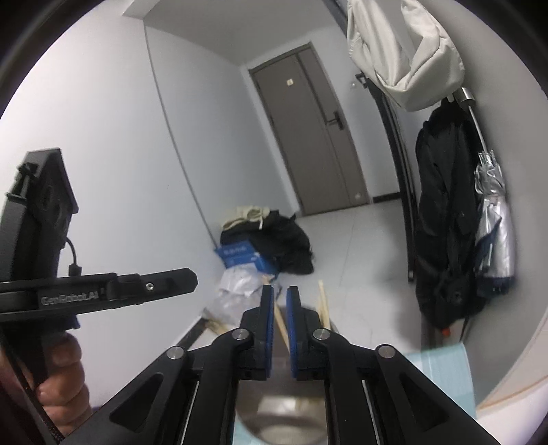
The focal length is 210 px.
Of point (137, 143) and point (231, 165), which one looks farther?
point (231, 165)

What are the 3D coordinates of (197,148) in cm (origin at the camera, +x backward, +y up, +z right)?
(-131.5, 62.4, -58.3)

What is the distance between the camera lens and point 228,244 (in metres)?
1.305

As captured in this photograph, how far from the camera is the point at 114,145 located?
2.508 feet

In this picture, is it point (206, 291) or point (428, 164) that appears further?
point (206, 291)

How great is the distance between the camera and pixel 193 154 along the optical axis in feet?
4.219

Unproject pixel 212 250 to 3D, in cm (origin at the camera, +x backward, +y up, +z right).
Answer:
(-133.2, -9.2, -43.8)

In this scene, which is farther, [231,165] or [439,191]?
[231,165]

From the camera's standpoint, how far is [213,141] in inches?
58.26

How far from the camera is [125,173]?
830 mm

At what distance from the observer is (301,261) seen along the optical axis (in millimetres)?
1321

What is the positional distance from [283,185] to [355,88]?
4.687 feet

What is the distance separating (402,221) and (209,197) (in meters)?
1.524

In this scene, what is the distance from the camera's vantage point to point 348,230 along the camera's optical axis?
178.4 centimetres

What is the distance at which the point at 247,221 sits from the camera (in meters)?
1.315

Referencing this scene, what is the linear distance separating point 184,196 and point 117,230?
0.492m

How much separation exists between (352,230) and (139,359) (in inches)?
70.57

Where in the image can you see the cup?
[281,421]
